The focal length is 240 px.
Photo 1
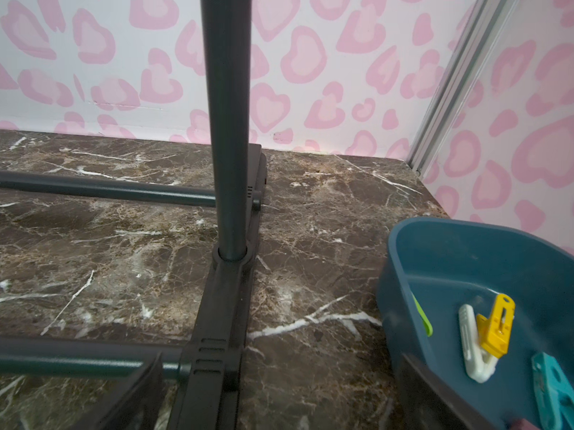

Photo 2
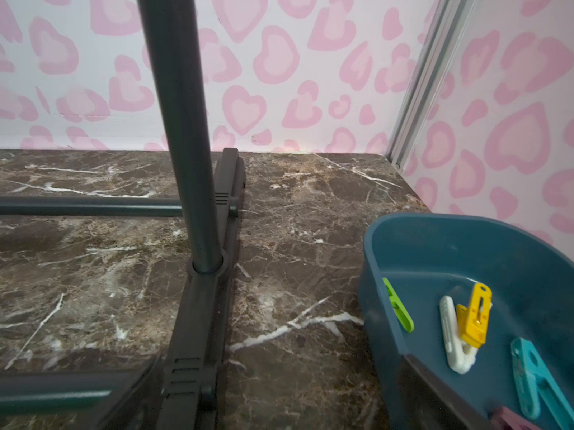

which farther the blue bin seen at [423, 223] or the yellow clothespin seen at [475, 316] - the blue bin
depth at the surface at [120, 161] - 36.2 centimetres
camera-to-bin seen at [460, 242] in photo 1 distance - 22.6 centimetres
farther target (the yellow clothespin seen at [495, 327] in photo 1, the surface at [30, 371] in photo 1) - the yellow clothespin seen at [495, 327] in photo 1
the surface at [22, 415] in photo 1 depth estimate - 13.8 centimetres
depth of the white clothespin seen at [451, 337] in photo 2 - 19.3 centimetres
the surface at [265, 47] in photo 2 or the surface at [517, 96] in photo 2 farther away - the surface at [265, 47] in photo 2
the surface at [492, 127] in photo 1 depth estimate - 35.6 centimetres
